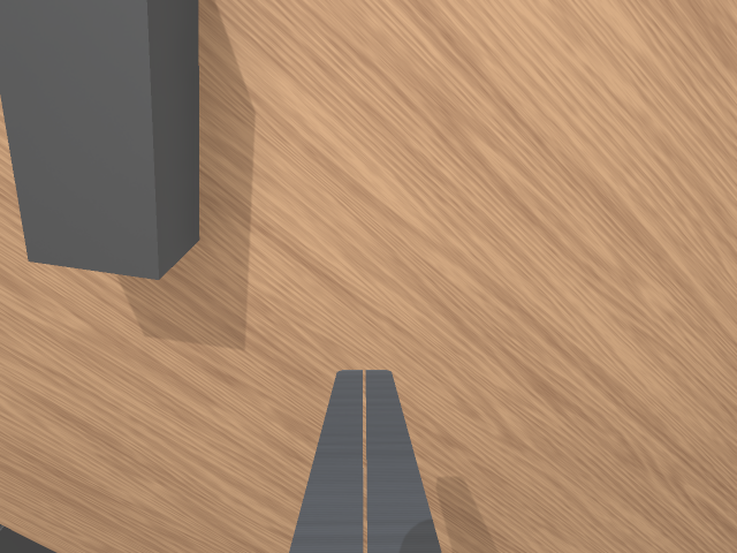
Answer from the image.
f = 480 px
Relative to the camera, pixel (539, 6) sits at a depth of 17 centimetres.
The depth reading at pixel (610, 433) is 25 centimetres.
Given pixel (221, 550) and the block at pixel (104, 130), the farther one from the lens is pixel (221, 550).
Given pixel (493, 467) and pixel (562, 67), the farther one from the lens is pixel (493, 467).
